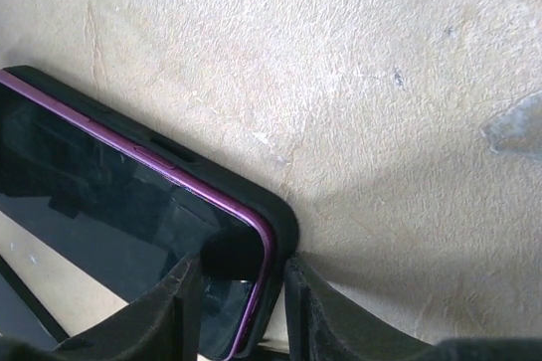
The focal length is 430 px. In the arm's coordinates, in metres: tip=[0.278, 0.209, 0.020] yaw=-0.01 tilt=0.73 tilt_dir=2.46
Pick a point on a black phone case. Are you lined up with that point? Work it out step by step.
Black phone case: pixel (259, 198)
Going straight down, the gripper lands at: (243, 262)
Error right in the image ≈ 0.005 m
Error up in the image ≈ 0.024 m
Image right, in the arm's axes = (cos(yaw), sin(yaw)) = (cos(-0.01), sin(-0.01)) = (1.000, -0.010)
Image up, in the arm's axes = (-sin(yaw), cos(yaw)) = (0.010, 1.000)
Move = error right × image right + error up × image up = 0.005 × (1.000, -0.010) + 0.024 × (0.010, 1.000) = (0.005, 0.024) m
Target = tip + move = (0.278, 0.209) + (0.005, 0.024) = (0.283, 0.233) m
Length of the move = √(0.005² + 0.024²) = 0.025 m
Lined up (within 0.02 m)? 0.025 ≥ 0.02, so no
